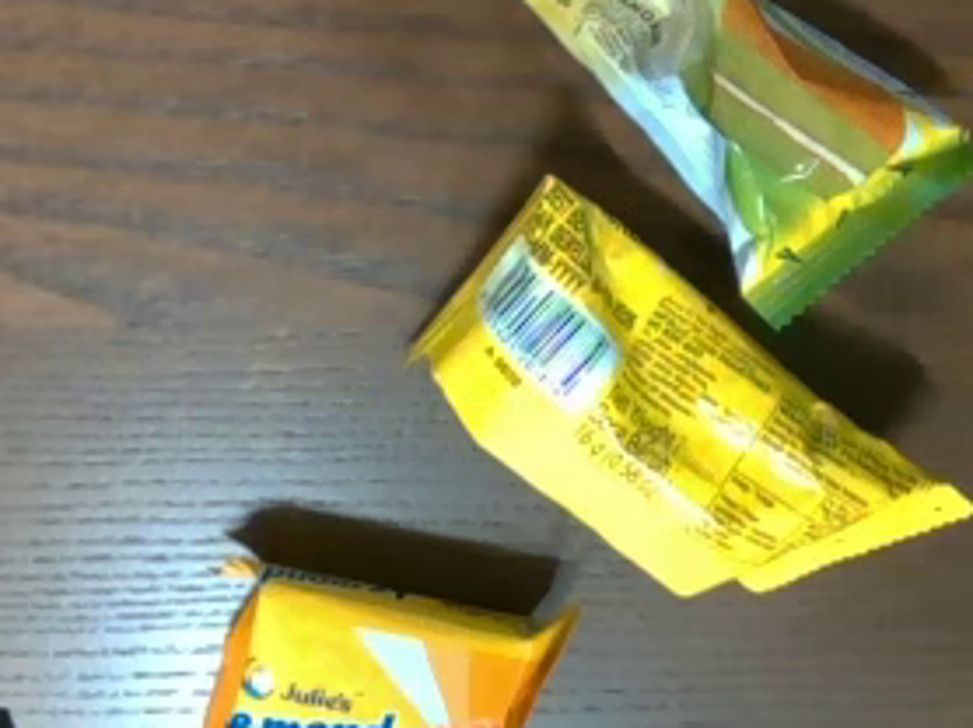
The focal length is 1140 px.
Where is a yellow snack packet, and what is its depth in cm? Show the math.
Position in the image: (614, 390)
Opposite edges: (474, 274), (834, 558)
Size in pixels = sqrt((834 - 474)**2 + (558 - 274)**2) = 459 px
Actual size ~ 9.4 cm
Distance from the camera = focal length * actual size / size in pixels = 1140 * 9.4 / 459 = 23.3 cm
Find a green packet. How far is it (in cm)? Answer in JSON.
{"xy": [806, 145], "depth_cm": 21.1}
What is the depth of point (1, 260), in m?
0.234
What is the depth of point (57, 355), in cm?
23.8
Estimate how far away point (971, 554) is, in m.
0.266
